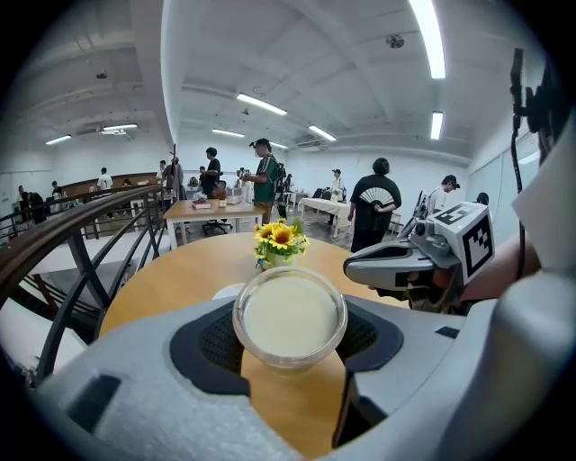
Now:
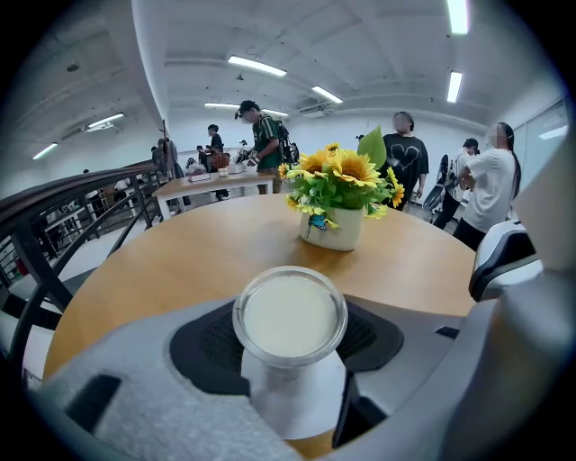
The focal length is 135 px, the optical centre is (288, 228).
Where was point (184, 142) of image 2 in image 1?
[187, 161]
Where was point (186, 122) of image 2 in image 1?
[193, 142]
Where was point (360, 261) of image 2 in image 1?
hidden
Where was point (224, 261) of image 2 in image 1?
[221, 274]
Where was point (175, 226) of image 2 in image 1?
[191, 251]
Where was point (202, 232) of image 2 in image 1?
[209, 258]
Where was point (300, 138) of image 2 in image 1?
[296, 169]
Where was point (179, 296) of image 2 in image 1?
[200, 287]
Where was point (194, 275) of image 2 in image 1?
[207, 279]
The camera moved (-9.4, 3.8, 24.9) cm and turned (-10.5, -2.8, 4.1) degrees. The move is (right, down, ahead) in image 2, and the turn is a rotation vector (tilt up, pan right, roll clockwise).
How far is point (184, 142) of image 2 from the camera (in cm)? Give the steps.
In image 1: (187, 161)
Lens distortion: too large to triangulate
Depth by eye ~ 396.9 cm
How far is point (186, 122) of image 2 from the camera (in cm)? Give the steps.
In image 1: (193, 142)
Lens distortion: too large to triangulate
Depth by eye ~ 364.0 cm
